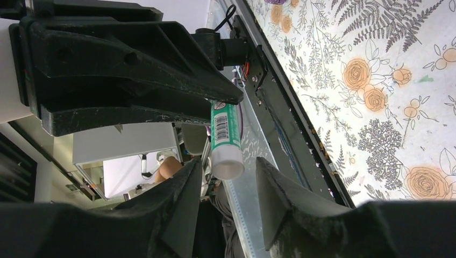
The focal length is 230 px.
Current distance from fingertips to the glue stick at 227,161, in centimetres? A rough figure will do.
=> Roughly 2 cm.
